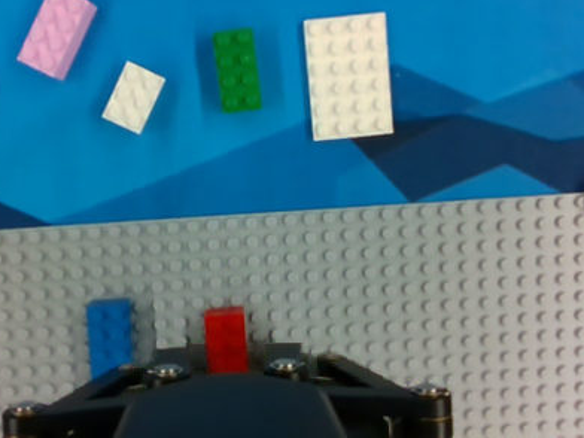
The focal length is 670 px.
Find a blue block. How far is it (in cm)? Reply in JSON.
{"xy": [106, 312], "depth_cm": 27.1}
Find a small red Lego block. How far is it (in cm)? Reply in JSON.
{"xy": [225, 335], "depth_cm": 26.0}
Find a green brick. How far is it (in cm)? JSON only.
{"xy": [236, 63], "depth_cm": 26.1}
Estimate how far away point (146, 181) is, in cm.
27.5
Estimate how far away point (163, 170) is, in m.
0.275
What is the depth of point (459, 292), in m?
0.283
